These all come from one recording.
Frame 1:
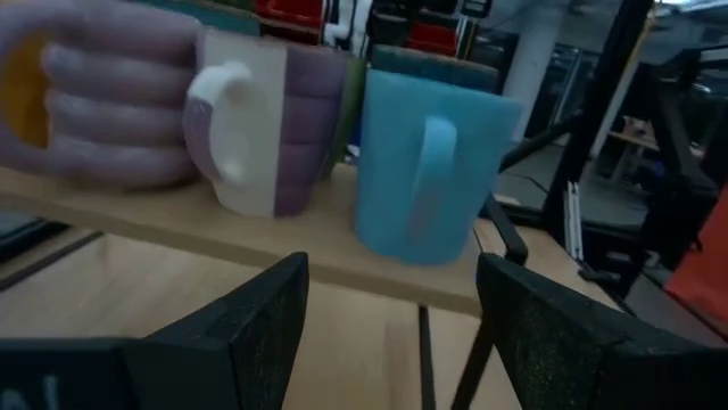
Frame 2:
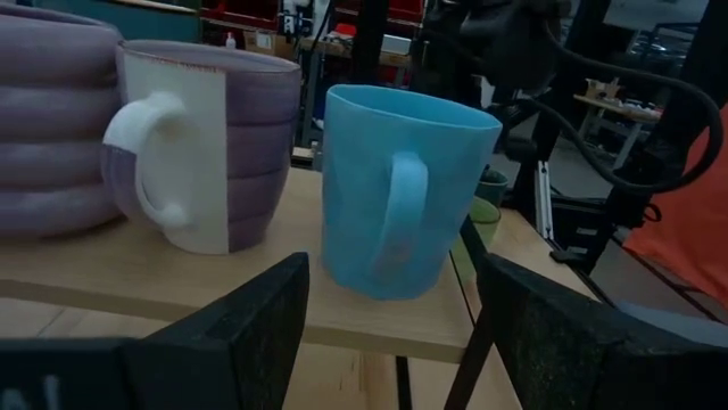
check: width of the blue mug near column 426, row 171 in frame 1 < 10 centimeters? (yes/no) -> Yes.
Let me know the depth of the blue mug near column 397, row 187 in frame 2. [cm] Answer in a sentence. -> The camera is separated from the blue mug near column 397, row 187 in frame 2 by 13.7 centimeters.
